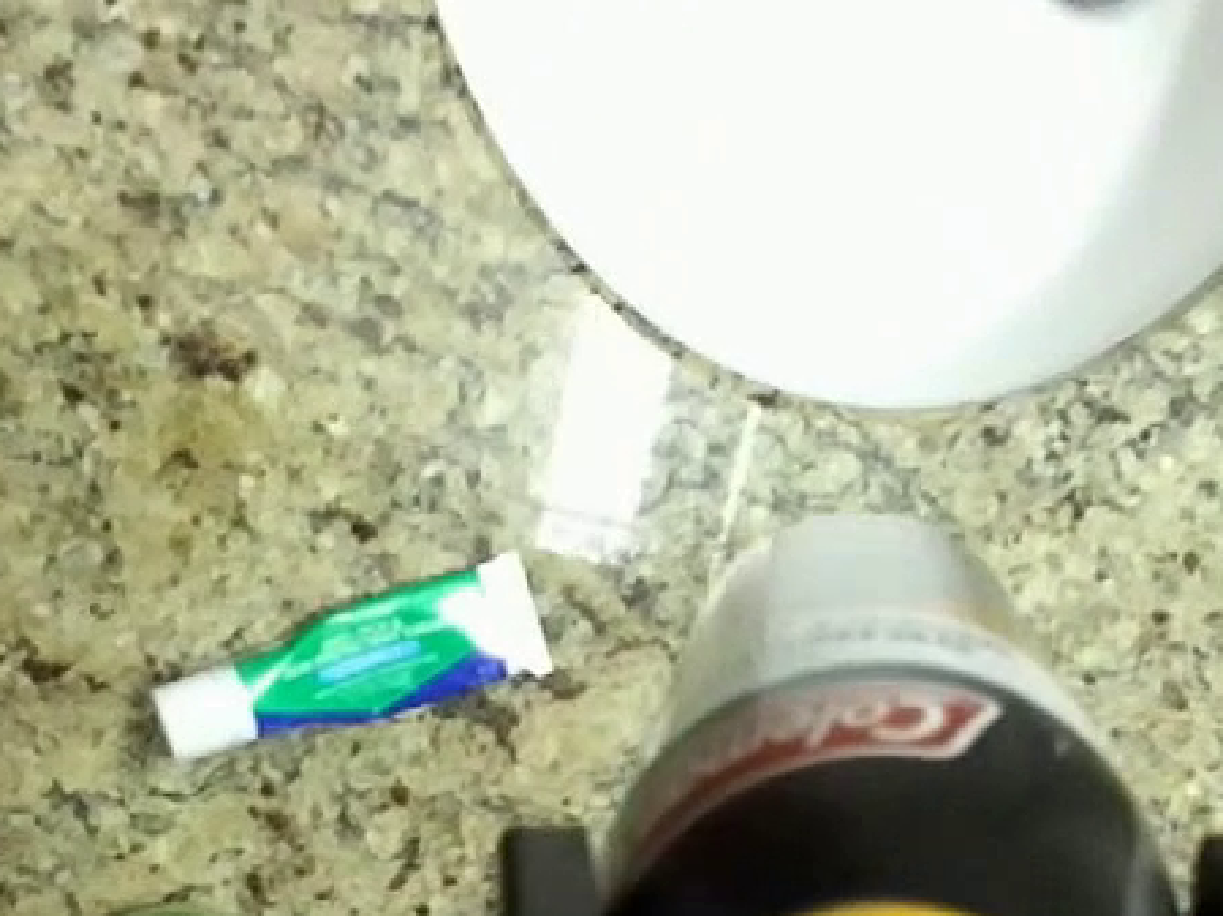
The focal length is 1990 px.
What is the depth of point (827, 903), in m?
0.140
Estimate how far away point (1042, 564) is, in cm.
63.5
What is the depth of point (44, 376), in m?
0.569
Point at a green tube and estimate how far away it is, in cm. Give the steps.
Pixel: (362, 659)
Edges: (156, 717), (536, 612)
Size in the image = √((536 − 156)² + (717 − 612)²) = 394 px
True size ≈ 11.6 cm
Depth = focal length × true size / size in the image = 1990 × 11.6 / 394 = 58.6 cm
